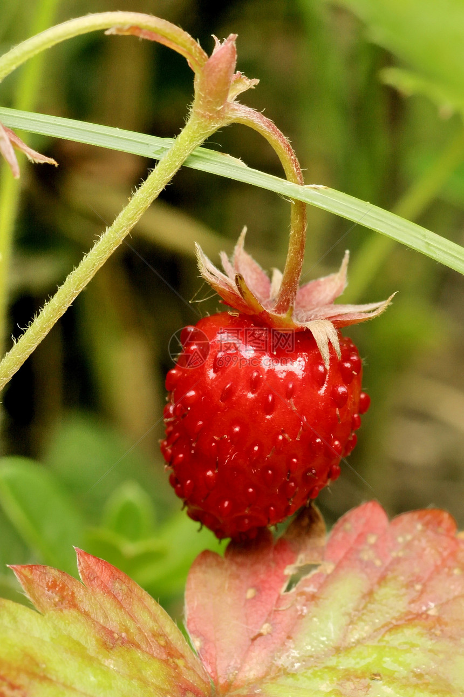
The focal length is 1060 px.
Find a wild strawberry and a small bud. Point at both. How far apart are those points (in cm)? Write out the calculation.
Wild strawberry: at (264, 399), depth ~ 6.7 cm
Small bud: at (216, 78), depth ~ 6.1 cm
Gap across the image ~ 1.9 cm
Depth gap = 6.7 - 6.1 = 0.6 cm
Distance = sqrt(gap across the image**2 + depth gap**2) = sqrt(1.9**2 + 0.6**2) = 2.0 cm
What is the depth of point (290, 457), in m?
0.068
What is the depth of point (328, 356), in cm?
6.6
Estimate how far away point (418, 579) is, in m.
0.071
